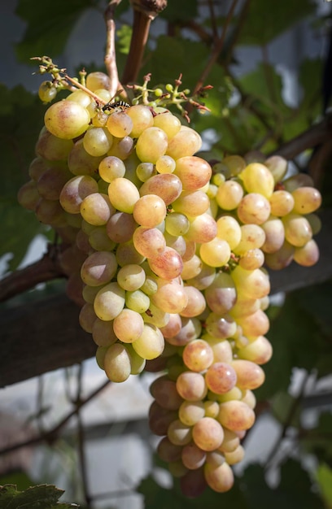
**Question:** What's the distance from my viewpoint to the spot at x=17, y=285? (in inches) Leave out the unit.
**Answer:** 22.4

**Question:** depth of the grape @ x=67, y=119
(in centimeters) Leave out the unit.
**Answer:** 43.3

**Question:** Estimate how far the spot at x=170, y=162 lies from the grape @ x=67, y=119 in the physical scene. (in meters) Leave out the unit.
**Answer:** 0.056

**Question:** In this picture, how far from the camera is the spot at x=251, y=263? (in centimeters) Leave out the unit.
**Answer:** 49.4

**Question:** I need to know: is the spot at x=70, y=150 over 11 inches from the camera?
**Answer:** yes

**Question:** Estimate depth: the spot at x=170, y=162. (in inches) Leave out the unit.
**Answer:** 17.2

